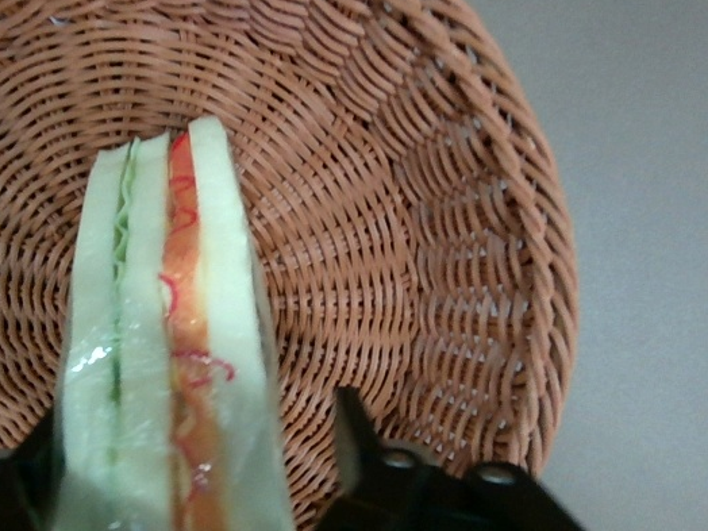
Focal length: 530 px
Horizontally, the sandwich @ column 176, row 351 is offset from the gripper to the left.
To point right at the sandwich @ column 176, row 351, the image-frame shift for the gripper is up.
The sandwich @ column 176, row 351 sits 12.8 centimeters from the camera.
